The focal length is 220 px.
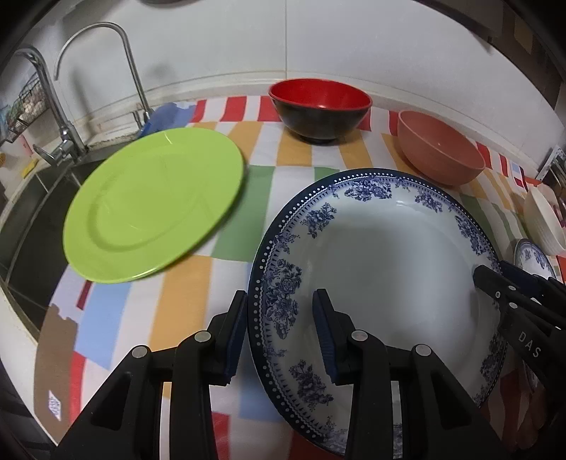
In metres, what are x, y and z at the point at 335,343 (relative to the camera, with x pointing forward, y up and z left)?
(0.075, -0.039, -0.021)

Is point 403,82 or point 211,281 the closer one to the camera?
point 211,281

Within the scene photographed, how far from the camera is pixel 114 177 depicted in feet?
0.637

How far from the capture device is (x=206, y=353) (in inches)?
2.77

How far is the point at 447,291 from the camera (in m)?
0.125

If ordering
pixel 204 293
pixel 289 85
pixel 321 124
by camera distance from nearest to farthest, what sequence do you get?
pixel 204 293 < pixel 321 124 < pixel 289 85

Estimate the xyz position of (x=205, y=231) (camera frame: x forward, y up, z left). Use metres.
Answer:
(0.145, 0.006, 0.052)

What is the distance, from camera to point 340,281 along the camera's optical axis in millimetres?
132

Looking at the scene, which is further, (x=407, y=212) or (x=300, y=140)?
(x=300, y=140)

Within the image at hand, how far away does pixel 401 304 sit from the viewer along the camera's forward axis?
0.126 meters

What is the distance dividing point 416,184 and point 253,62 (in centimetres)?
29.2

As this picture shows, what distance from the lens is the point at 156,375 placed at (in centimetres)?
6.2

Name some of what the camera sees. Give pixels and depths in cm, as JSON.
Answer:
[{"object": "lime-green plastic plate", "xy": [155, 203], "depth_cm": 17.6}]

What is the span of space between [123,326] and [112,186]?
0.537ft

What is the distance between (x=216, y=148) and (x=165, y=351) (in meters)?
0.194

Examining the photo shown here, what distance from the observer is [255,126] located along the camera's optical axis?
0.840 feet

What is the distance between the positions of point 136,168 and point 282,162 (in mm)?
171

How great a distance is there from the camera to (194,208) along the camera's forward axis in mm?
164
